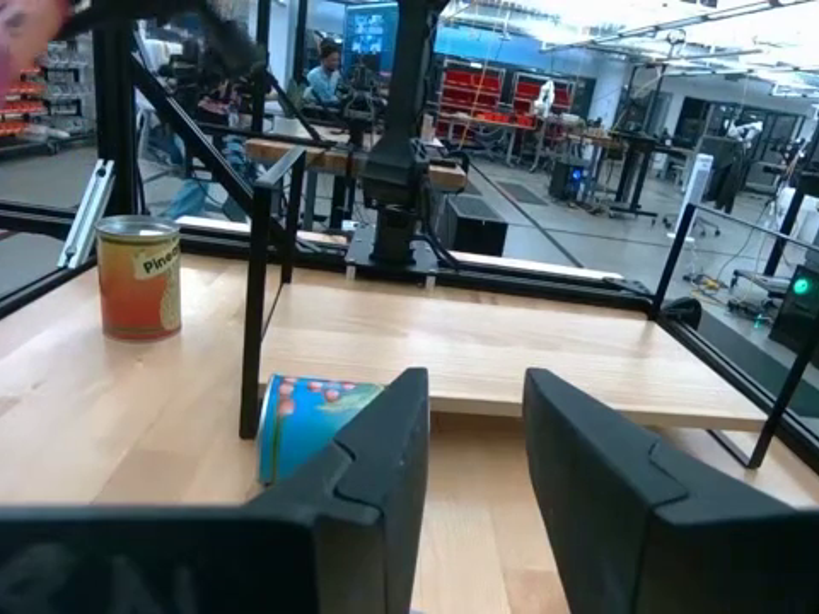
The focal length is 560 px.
Left of the end effector or right of it, where's the can located at (x=135, y=237)? Format: JSON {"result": "left"}
Along the approach vector, what's the offset from the TCP to the can located at (x=135, y=237) in mm? Format: JSON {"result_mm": 352}
